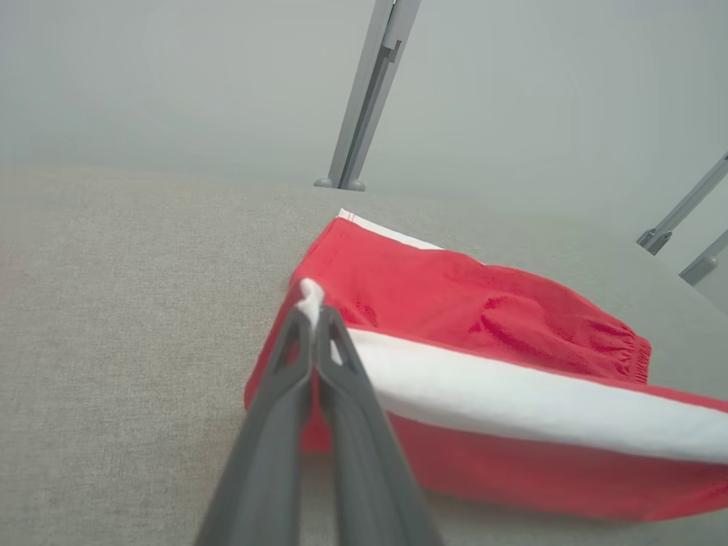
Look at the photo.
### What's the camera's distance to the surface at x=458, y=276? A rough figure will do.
358 mm.

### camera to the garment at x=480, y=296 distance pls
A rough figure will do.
336 mm.

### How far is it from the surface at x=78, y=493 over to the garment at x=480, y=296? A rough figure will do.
311 mm.

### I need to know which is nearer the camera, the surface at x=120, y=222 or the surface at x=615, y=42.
The surface at x=120, y=222.

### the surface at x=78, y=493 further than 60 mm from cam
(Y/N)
Y.

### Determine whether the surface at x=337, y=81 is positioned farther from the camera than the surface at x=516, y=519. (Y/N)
Y.

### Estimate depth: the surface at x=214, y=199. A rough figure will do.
376 mm.

